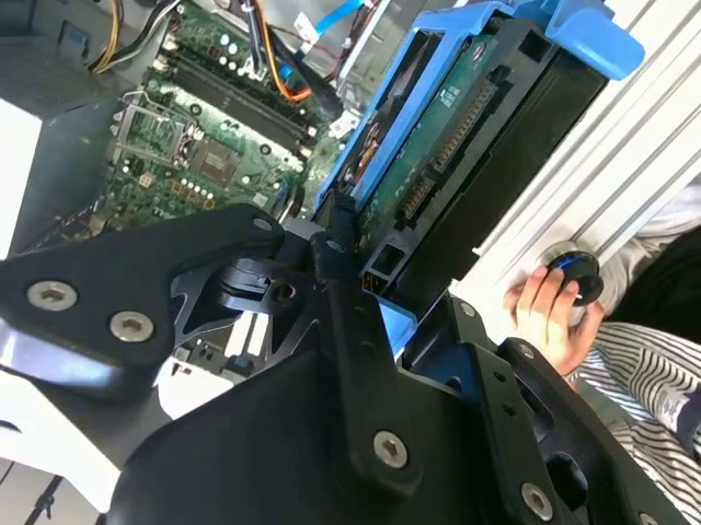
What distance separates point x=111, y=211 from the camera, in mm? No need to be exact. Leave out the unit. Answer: 466
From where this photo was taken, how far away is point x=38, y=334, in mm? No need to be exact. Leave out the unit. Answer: 61
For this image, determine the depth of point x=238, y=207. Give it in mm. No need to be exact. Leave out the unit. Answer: 116
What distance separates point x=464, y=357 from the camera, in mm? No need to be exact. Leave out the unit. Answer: 103
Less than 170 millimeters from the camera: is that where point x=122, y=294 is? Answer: yes
